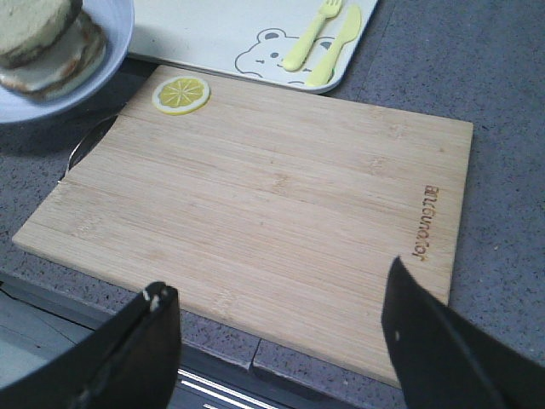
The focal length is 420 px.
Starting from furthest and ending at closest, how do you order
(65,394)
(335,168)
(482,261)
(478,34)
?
1. (478,34)
2. (335,168)
3. (482,261)
4. (65,394)

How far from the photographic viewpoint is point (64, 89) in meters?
0.401

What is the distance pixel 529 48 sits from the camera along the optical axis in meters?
0.467

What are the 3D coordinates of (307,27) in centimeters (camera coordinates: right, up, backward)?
(4.6, 20.3, -51.4)

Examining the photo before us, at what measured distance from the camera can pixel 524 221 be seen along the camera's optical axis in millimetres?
333

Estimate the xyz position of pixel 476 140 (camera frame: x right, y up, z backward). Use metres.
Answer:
(0.190, 0.050, -0.389)

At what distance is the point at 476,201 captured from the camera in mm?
348

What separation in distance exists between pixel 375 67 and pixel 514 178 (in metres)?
0.187

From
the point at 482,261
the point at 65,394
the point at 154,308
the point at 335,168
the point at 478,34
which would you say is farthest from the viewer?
the point at 478,34

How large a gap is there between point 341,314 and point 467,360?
0.712ft

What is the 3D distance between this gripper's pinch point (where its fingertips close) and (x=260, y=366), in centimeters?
18.7

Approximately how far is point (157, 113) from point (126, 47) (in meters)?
0.077

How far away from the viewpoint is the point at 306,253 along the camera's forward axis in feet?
1.025

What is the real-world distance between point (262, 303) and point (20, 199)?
24.8 centimetres

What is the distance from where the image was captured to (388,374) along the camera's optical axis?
0.260 m

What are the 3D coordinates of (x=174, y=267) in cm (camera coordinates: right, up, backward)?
(-7.1, -5.5, -31.5)

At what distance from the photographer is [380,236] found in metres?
0.316

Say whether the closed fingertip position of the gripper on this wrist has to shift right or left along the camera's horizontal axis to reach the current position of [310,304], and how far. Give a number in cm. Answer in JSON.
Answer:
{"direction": "right", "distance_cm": 2.5}

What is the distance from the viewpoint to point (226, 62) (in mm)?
481

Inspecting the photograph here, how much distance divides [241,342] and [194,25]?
401mm

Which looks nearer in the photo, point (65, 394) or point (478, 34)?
point (65, 394)

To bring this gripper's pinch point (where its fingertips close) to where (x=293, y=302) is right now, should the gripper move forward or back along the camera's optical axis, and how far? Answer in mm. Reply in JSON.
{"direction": "forward", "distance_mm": 174}

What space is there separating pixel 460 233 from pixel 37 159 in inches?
15.26

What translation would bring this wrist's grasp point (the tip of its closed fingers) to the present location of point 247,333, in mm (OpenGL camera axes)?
(-19, -66, -179)

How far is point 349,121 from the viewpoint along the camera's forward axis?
393mm

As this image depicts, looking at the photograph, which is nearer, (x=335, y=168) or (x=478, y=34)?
(x=335, y=168)

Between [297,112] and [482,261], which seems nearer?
[482,261]
